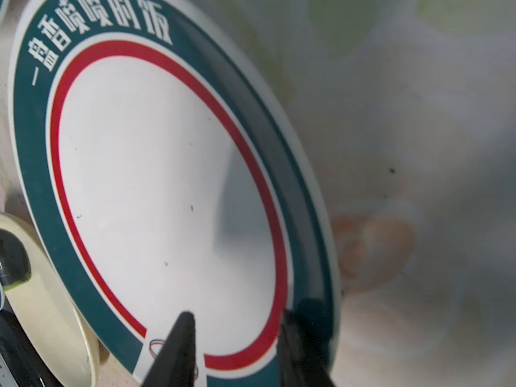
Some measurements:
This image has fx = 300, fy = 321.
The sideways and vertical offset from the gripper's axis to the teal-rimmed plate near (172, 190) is 2.1 cm left and 2.2 cm up.
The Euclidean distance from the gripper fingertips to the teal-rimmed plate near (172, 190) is 5.0 cm.
